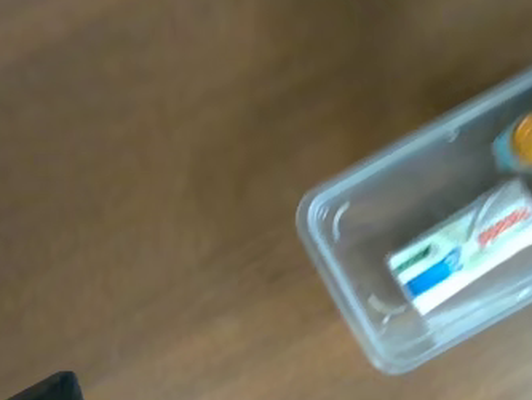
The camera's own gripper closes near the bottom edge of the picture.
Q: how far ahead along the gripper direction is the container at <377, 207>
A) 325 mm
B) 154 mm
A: A
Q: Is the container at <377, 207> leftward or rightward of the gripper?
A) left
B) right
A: B
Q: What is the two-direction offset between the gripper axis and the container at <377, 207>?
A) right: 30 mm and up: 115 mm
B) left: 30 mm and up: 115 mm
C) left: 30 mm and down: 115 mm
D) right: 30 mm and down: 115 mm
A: D
